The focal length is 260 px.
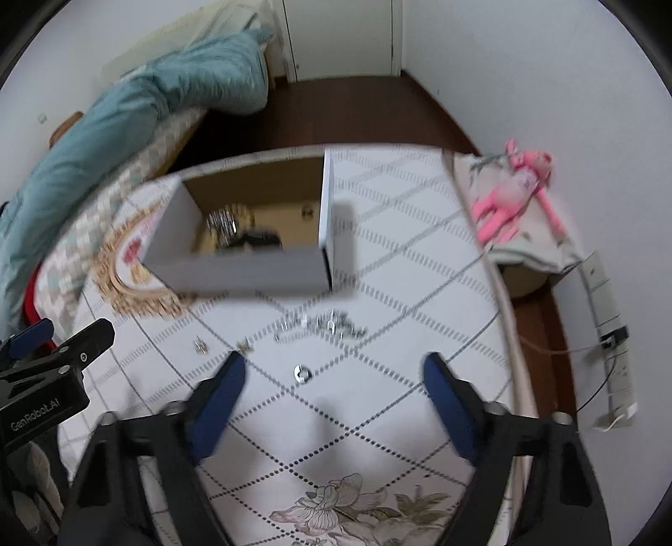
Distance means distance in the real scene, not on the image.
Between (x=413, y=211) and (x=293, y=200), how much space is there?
140 mm

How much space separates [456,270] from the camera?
0.240 m

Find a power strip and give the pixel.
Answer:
(616, 353)

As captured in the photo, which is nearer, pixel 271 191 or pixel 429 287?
pixel 429 287

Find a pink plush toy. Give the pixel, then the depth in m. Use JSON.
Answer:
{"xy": [512, 193], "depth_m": 0.545}

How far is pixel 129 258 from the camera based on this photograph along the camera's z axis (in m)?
0.290

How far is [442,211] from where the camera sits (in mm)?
276

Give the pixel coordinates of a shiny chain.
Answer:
[223,225]

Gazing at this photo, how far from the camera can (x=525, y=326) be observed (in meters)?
0.617

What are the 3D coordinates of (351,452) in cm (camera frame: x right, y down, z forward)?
(1.4, 13.2, 17.4)

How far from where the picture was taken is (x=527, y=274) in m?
0.523

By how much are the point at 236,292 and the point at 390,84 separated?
199.1 cm

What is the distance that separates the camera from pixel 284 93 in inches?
58.41

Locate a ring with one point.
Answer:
[302, 374]

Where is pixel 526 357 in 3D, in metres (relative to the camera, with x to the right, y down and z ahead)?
(0.557, 0.209, 0.577)

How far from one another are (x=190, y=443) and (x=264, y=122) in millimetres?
1594

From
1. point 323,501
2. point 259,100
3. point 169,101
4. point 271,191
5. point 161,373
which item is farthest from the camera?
point 259,100

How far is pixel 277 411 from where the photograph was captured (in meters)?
0.194

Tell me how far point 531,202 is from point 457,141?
0.715 m

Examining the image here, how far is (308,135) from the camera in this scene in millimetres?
1132

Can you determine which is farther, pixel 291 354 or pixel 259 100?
pixel 259 100

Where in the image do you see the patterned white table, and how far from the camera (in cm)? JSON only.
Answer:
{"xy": [377, 420], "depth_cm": 18.5}

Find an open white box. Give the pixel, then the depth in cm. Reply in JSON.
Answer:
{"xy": [240, 269], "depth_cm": 20.6}
